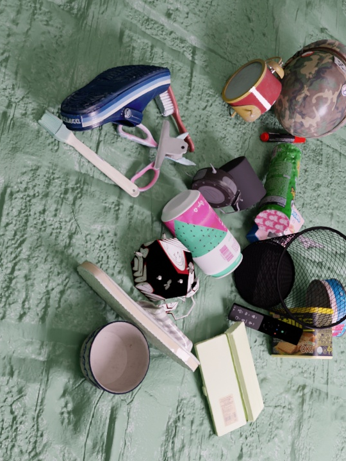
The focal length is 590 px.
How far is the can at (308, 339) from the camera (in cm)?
122.5
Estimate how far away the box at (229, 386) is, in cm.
112.8
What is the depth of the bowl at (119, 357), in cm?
95.6
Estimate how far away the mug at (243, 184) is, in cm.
123.1
